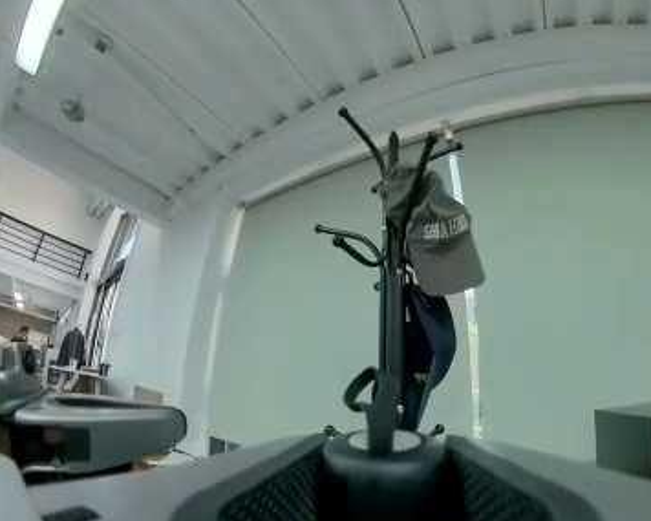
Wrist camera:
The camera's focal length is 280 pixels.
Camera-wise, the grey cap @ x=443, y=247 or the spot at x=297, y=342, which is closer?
grey cap @ x=443, y=247
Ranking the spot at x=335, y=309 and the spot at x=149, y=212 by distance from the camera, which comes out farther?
spot at x=149, y=212
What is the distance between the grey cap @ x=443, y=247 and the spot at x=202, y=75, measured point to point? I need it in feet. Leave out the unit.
6.7
